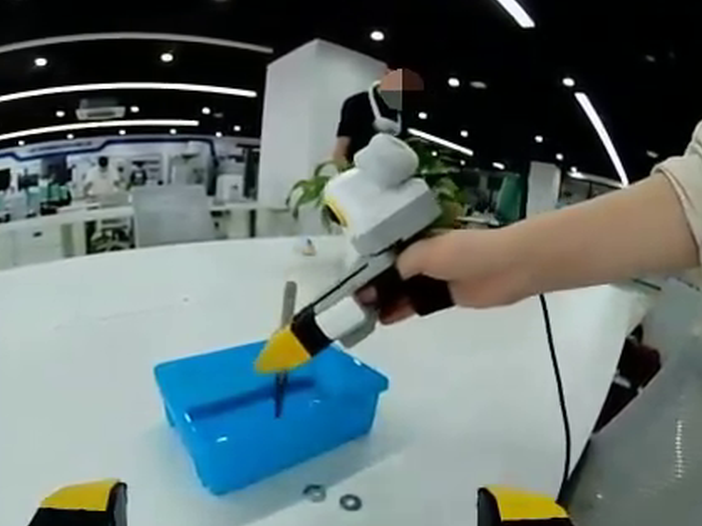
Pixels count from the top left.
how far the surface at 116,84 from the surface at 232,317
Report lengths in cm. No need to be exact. 461 cm
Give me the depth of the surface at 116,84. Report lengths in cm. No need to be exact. 335 cm
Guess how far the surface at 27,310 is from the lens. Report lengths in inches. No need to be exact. 17 in
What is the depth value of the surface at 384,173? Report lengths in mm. 238 mm
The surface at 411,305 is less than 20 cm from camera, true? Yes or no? No
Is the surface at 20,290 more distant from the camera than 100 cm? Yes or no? No
